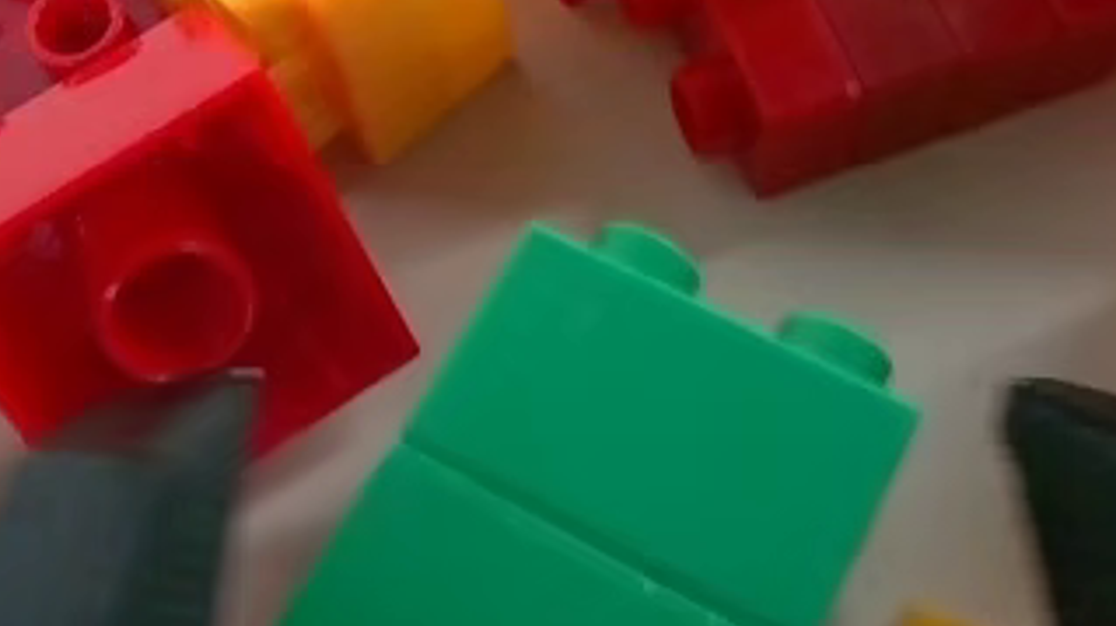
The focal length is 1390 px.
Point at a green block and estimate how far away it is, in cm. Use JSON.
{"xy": [596, 512], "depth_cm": 9.3}
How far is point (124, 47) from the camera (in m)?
0.11
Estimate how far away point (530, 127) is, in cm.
13.0
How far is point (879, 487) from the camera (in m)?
0.09
